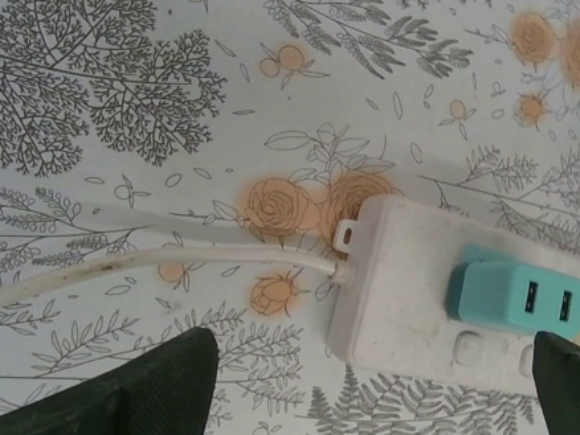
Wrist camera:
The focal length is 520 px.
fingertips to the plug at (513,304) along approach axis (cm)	4
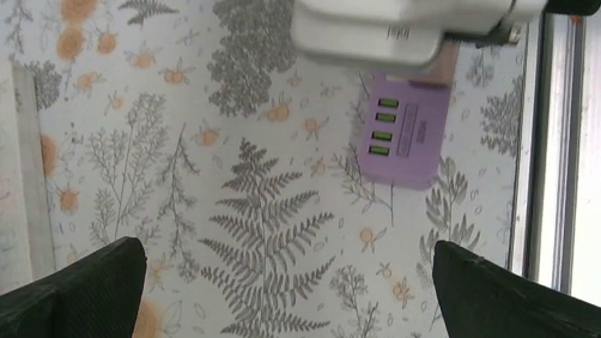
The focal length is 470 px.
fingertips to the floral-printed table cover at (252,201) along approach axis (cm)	13
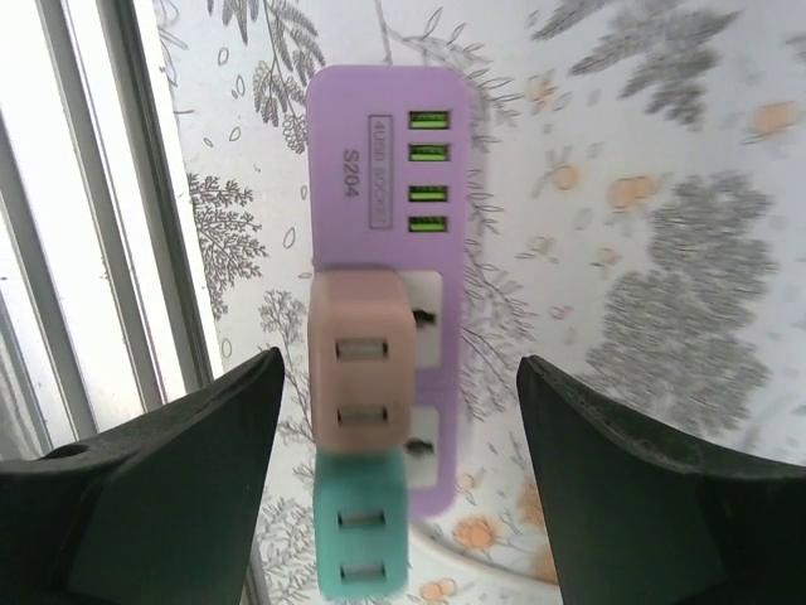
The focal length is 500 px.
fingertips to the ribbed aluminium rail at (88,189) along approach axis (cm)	6
